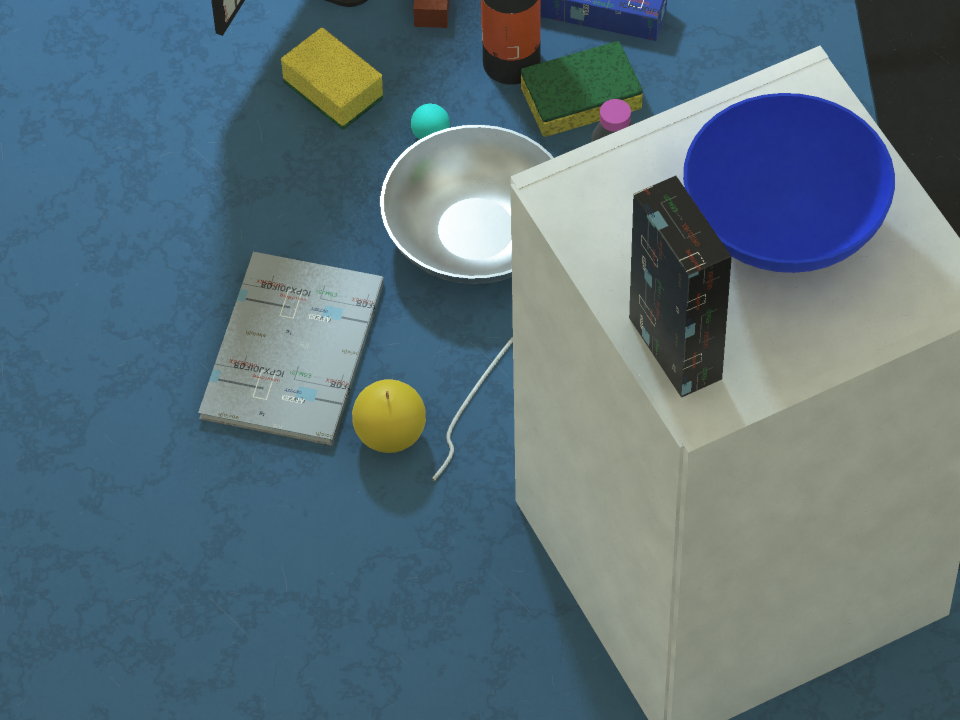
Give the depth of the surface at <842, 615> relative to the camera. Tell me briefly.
Close to 10.0 feet.
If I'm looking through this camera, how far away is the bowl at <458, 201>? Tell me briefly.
About 11.2 feet from the camera.
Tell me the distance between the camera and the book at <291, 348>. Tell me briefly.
10.9 feet.
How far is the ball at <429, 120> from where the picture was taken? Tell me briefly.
It's roughly 11.3 feet from the lens.
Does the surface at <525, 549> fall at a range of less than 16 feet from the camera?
yep
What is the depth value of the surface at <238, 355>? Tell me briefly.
Approximately 10.9 feet.
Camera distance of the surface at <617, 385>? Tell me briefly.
The camera is 9.0 feet from the surface at <617, 385>.
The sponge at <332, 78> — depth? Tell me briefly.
The depth is 11.4 feet.
